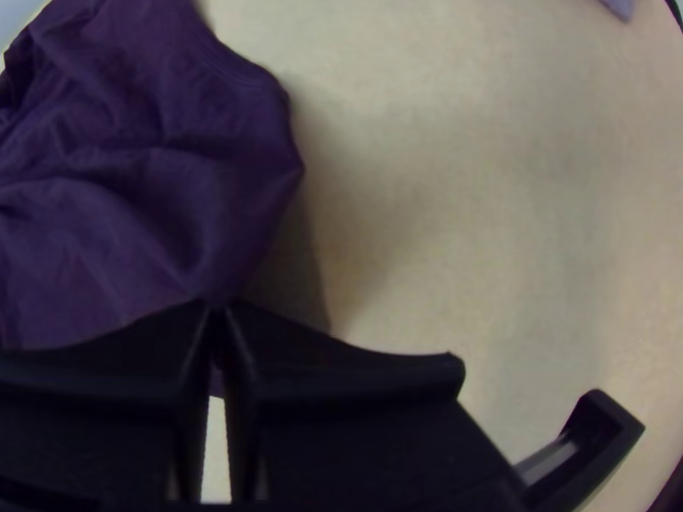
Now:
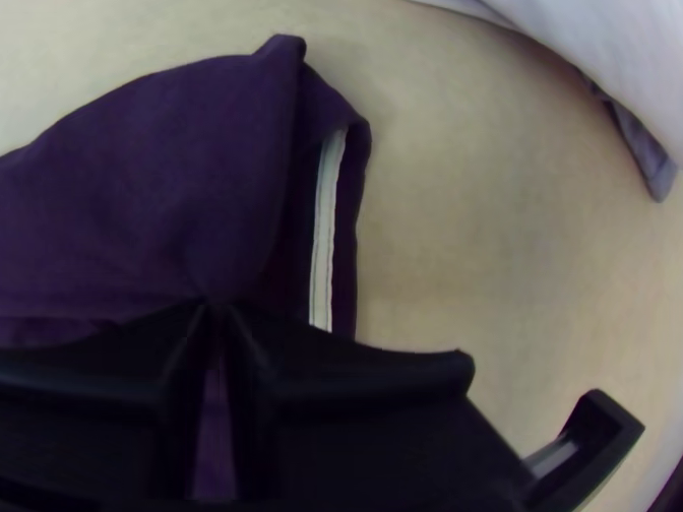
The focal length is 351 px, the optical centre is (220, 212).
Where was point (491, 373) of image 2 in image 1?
[511, 157]
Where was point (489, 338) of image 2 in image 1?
[498, 129]
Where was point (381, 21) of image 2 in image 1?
out of view
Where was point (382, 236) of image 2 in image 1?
[396, 74]
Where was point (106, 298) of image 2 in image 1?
[233, 155]
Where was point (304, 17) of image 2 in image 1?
out of view
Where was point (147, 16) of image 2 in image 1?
out of view
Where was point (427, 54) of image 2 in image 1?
out of view
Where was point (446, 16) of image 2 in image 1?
out of view
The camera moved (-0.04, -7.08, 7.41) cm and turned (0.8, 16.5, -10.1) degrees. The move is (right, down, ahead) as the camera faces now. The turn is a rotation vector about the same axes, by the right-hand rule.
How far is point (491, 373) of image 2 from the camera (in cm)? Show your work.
Match in image 1: (511, 157)
Lens distortion: too large to triangulate
Depth ≈ 10.1 cm
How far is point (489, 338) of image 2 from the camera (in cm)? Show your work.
Match in image 1: (498, 129)
Lens distortion: too large to triangulate
Depth ≈ 10.4 cm
